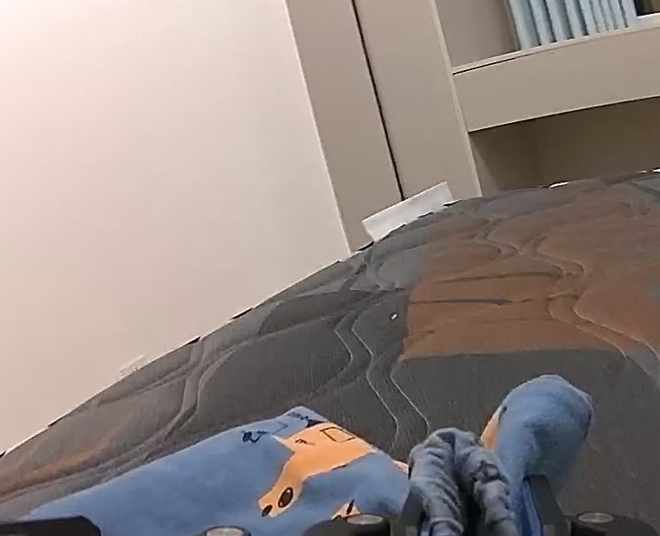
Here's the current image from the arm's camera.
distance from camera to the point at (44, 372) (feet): 4.9
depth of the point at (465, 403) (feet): 1.4
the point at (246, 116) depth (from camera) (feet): 6.7
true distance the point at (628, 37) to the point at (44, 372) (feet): 5.8
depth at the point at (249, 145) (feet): 6.7
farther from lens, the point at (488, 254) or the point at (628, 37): point at (628, 37)
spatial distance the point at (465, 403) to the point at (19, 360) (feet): 4.4
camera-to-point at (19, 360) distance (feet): 4.7
